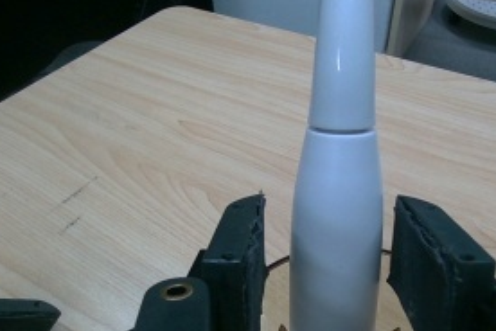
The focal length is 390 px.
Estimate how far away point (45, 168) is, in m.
0.290
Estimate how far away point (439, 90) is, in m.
0.347
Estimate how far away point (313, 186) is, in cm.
9.0
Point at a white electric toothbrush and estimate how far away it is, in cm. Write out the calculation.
Position in the image: (336, 193)
Opposite edges: (296, 200), (382, 202)
Apparent span = √((382 − 296)² + (202 − 200)²) = 86 px
Physical span ≈ 2.0 cm
Distance = focal length × physical span / apparent span = 390 × 2.0 / 86 = 9.1 cm
